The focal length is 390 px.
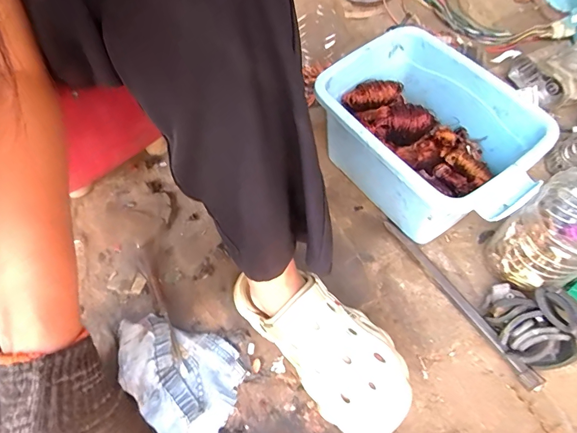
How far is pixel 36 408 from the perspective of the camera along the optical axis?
0.194 meters

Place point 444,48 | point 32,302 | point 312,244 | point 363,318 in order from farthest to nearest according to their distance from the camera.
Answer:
point 444,48 > point 363,318 > point 312,244 > point 32,302

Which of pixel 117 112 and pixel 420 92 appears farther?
pixel 420 92

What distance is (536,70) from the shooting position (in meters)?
0.677

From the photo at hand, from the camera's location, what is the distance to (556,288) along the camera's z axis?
470 millimetres

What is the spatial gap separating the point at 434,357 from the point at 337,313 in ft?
0.544

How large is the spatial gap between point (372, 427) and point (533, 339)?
23.1 cm

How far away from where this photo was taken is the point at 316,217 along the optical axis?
319 mm

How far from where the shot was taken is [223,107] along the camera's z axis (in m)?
0.225

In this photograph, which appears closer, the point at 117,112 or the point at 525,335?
the point at 525,335

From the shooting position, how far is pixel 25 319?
21.3 centimetres

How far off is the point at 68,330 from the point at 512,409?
1.656 feet

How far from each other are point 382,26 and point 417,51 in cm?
27.1

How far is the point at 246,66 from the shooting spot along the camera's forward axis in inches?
8.32

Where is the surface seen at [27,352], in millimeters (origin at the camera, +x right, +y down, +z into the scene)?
(-141, 73, 204)

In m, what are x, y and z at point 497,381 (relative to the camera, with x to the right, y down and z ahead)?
(0.263, 0.208, 0.494)

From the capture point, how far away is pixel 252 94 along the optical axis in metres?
0.226

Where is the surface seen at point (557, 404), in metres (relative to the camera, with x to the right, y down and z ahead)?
(0.323, 0.226, 0.473)

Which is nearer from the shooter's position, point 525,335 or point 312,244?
point 312,244

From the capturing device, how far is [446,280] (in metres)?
0.545

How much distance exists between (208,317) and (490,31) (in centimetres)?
77.8

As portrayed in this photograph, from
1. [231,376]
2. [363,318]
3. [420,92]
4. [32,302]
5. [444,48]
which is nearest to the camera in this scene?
[32,302]

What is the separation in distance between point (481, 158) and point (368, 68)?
213 mm
